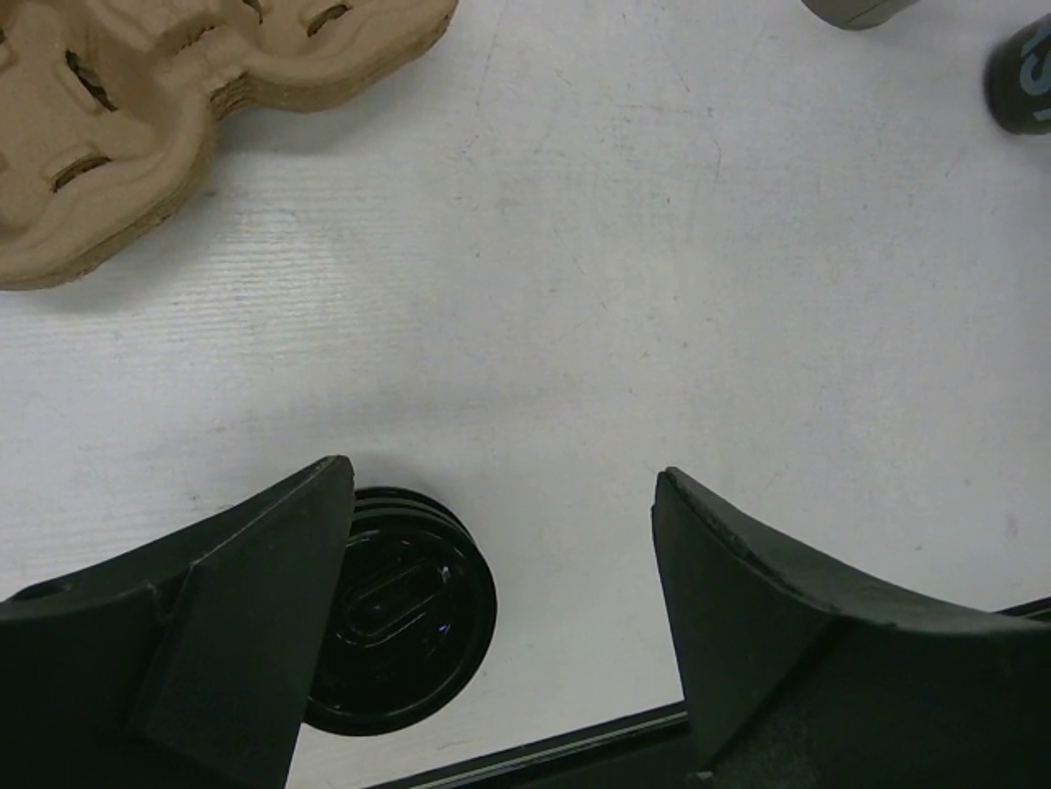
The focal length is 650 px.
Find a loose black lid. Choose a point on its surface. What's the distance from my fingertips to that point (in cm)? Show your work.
Where the fingertips would meet: pixel (500, 476), depth ≈ 14.9 cm
Loose black lid: pixel (394, 617), depth ≈ 25.9 cm
Forward = object depth - fingertip depth = 25.9 - 14.9 = 11.0 cm
Right of the fingertips ≈ -4.6 cm
Down from the fingertips ≈ 6.9 cm
Total distance = sqrt(forward^2 + right^2 + down^2) = sqrt(11.0^2 + (-4.6)^2 + 6.9^2) = 13.8 cm
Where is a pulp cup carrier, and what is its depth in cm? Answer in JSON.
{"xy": [165, 99], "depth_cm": 20.5}
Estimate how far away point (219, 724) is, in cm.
8.7
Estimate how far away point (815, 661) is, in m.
0.07
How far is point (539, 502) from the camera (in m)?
0.32
